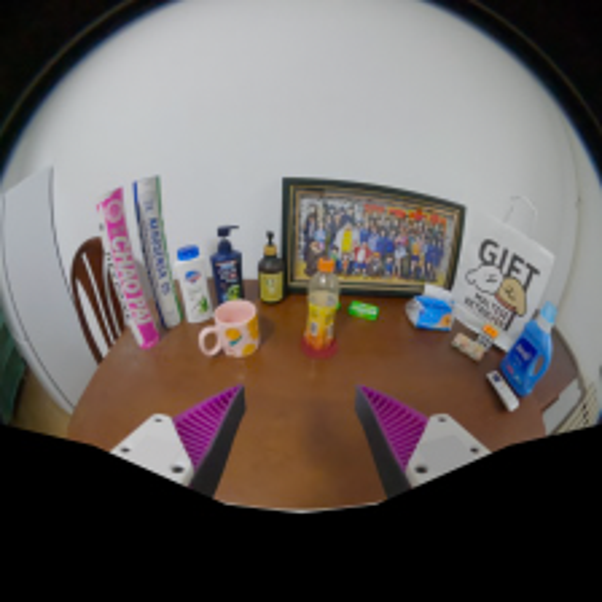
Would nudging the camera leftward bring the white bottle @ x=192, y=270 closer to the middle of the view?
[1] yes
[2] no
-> [1] yes
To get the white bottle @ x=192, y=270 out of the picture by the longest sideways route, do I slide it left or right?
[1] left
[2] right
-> [2] right
